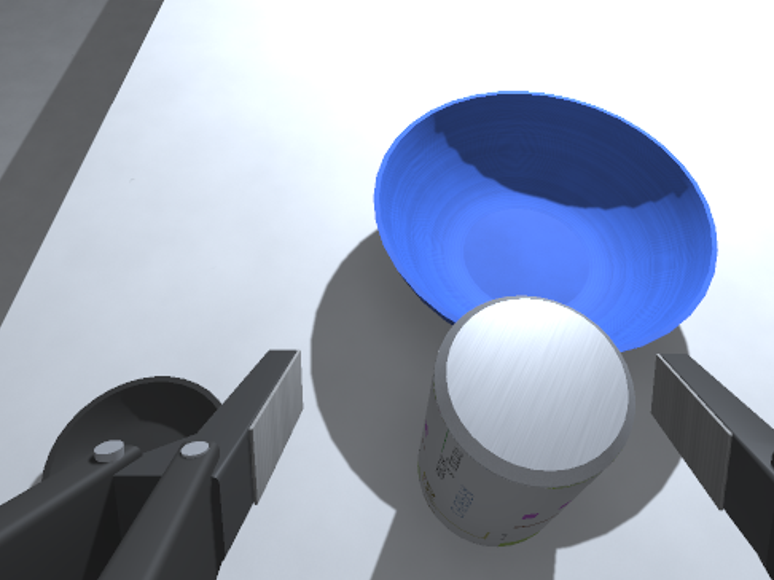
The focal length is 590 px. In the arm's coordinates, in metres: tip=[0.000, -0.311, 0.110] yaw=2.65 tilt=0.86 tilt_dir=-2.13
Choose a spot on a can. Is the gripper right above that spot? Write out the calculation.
Can: at (519, 418)
Where the gripper would land if lowered straight down: (431, 519)
Offset right in the image: about 0.021 m
Offset up in the image: about 0.009 m
Image right, in the arm's axes = (cos(yaw), sin(yaw)) = (cos(2.65), sin(2.65)) = (-0.882, 0.472)
Image up, in the arm's axes = (-sin(yaw), cos(yaw)) = (-0.472, -0.882)
Move = offset right * image right + offset up * image up = 0.021 * (-0.882, 0.472) + 0.009 * (-0.472, -0.882) = (-0.023, 0.002) m
Target = tip + move = (0.000, -0.311) + (-0.023, 0.002) = (-0.023, -0.309) m
Distance to move = sqrt((-0.023)^2 + 0.002^2) = 0.023 m
Lined up (within 0.02 m)? 0.023 >= 0.02, so no
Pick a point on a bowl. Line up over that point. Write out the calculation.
Bowl: at (545, 214)
Where the gripper would land if lowered straight down: (431, 519)
Offset right in the image: about 0.073 m
Offset up in the image: about 0.194 m
Image right, in the arm's axes = (cos(yaw), sin(yaw)) = (cos(2.65), sin(2.65)) = (-0.882, 0.472)
Image up, in the arm's axes = (-sin(yaw), cos(yaw)) = (-0.472, -0.882)
Move = offset right * image right + offset up * image up = 0.073 * (-0.882, 0.472) + 0.194 * (-0.472, -0.882) = (-0.156, -0.137) m
Target = tip + move = (0.000, -0.311) + (-0.156, -0.137) = (-0.156, -0.448) m
Distance to move = sqrt((-0.156)^2 + (-0.137)^2) = 0.208 m
Lined up already (within 0.02 m)? 0.208 >= 0.02, so no
